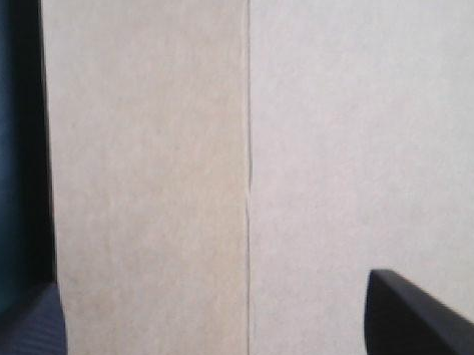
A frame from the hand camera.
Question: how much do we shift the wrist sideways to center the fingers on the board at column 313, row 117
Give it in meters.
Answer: Something like 0.049 m right.

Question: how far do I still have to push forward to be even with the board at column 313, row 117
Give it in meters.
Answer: About 0.131 m along the axis.

